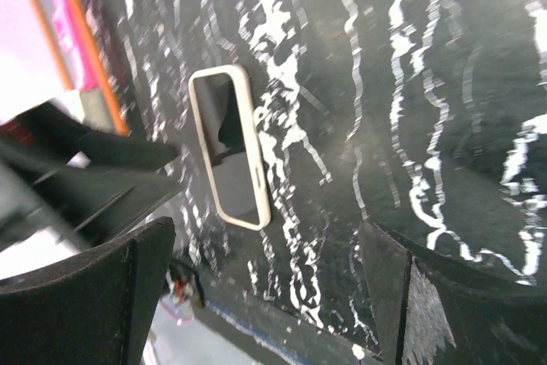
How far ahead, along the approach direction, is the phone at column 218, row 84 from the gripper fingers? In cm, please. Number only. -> 17.6
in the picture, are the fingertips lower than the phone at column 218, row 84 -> yes
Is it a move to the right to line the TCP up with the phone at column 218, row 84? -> no
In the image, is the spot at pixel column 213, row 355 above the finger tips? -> no
